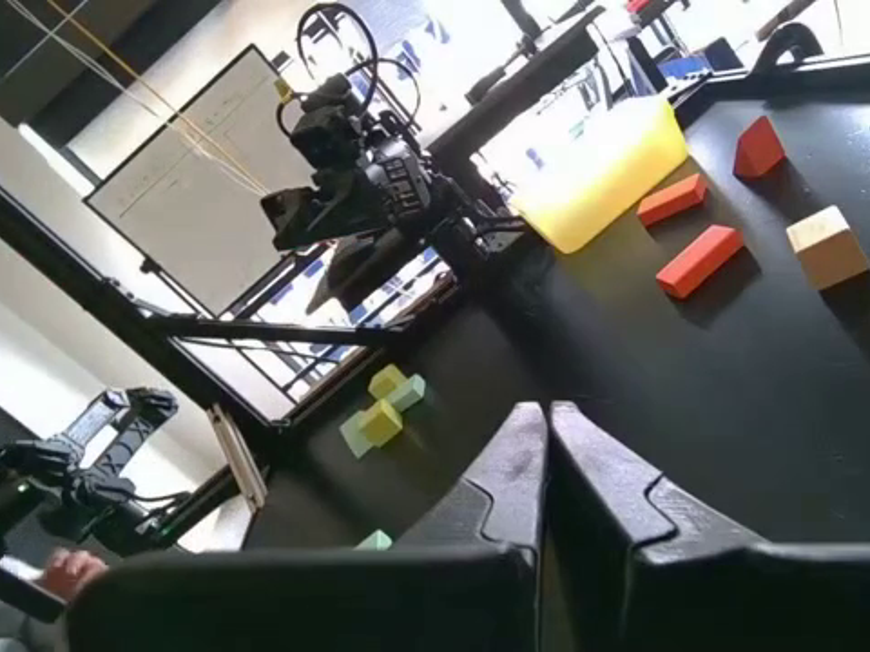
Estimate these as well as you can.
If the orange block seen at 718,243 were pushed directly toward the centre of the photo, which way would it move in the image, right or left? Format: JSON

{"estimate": "left"}

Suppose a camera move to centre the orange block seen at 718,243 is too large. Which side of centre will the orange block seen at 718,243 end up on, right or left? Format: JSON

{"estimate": "left"}

